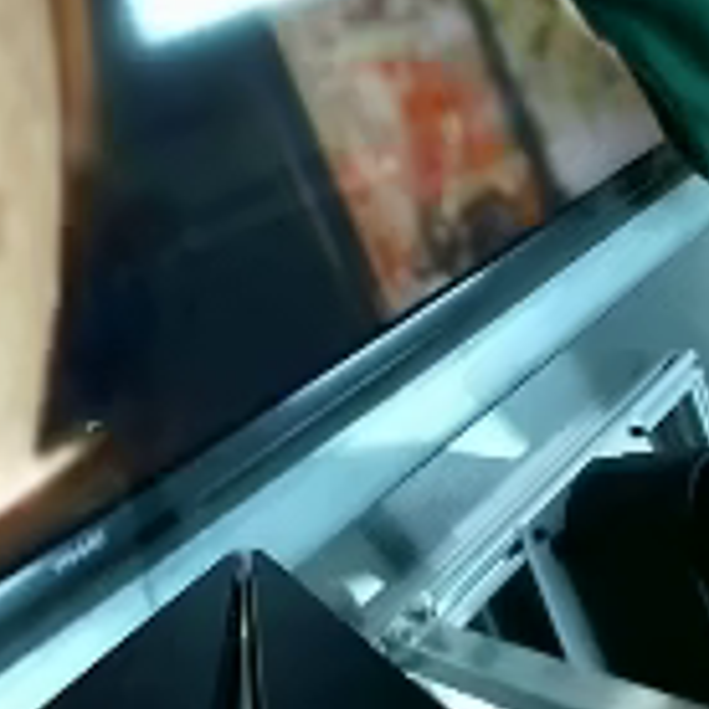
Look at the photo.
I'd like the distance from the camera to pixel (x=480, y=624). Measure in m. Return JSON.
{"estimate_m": 0.624}
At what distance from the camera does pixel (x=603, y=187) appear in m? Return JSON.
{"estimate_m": 0.828}
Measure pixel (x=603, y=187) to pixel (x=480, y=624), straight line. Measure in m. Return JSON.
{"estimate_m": 0.333}
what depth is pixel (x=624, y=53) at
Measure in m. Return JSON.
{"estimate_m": 0.857}
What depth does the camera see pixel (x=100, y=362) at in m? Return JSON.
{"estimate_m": 0.495}
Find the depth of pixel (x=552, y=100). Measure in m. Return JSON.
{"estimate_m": 0.793}
